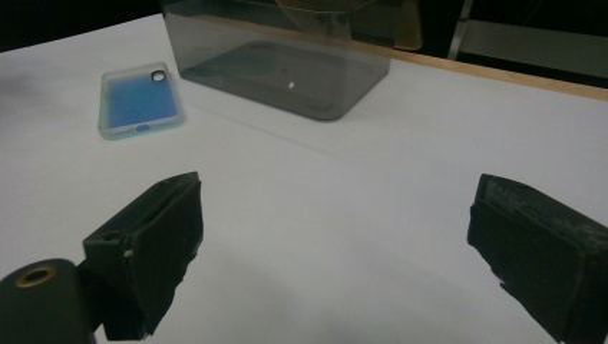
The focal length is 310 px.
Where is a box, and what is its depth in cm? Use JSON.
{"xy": [280, 55], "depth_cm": 28.1}
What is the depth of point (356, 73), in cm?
29.9
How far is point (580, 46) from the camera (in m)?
1.328
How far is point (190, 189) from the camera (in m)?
0.080
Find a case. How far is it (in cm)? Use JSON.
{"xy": [138, 101], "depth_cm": 33.5}
